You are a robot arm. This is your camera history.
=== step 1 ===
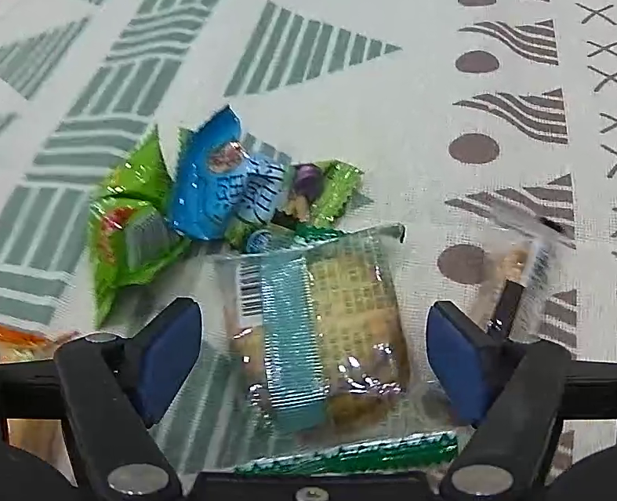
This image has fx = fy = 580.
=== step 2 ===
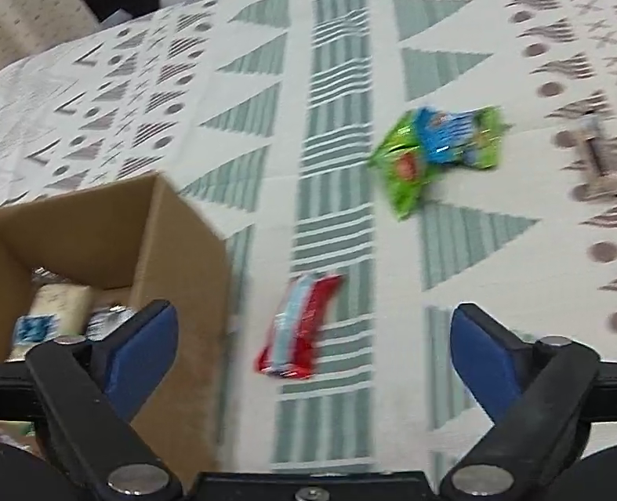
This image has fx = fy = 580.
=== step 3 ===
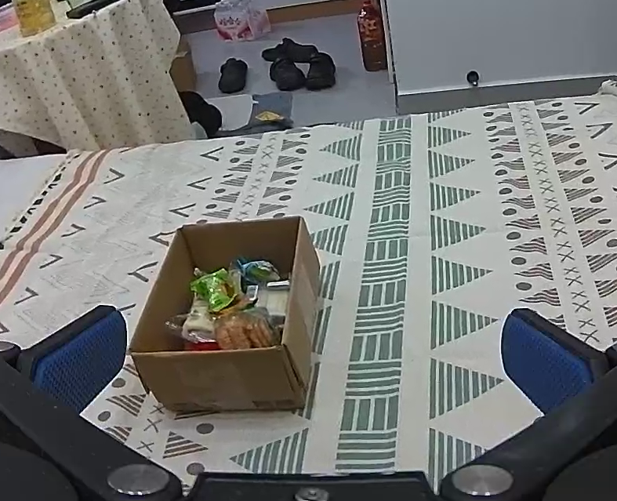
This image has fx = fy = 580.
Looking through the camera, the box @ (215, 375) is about 51.6 cm away.
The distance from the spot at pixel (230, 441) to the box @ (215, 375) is 7.4 cm.
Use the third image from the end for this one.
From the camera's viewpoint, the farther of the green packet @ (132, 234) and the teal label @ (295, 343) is the green packet.
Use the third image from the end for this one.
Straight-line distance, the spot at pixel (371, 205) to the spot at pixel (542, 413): 13.0 cm.
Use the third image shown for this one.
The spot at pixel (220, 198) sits 90.7 cm from the camera.
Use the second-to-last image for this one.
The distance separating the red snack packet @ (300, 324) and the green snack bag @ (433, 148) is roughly 13.7 cm.
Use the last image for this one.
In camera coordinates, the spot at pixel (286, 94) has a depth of 221.2 cm.
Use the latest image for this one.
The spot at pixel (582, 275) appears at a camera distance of 60.4 cm.
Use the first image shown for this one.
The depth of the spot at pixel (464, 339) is 10.6 cm.
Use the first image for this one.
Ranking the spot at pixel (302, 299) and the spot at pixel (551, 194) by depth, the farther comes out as the spot at pixel (551, 194).
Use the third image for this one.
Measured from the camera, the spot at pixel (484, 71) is 183.8 cm away.
